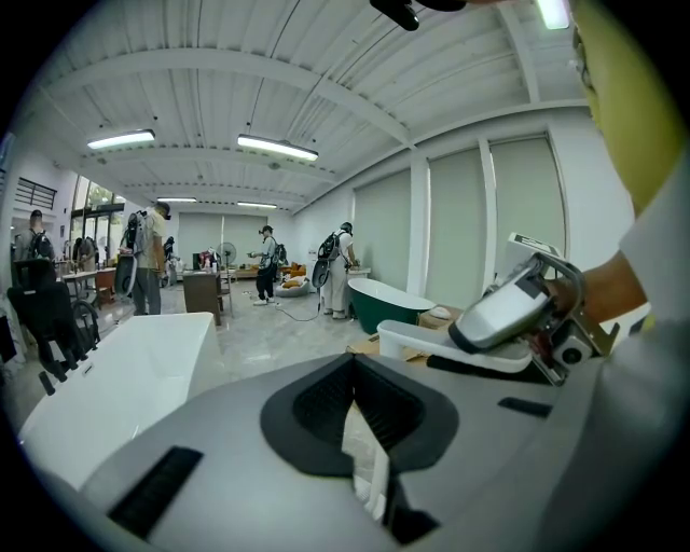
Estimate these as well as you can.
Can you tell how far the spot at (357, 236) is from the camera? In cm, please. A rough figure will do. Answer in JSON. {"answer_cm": 345}
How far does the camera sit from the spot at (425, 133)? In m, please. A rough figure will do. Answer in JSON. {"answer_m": 1.65}
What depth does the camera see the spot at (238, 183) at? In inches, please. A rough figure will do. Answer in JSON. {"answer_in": 140}
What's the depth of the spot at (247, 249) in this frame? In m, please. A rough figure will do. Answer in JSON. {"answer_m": 4.66}
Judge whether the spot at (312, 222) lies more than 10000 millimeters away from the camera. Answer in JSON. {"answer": false}
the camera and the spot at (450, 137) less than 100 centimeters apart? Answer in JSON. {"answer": false}
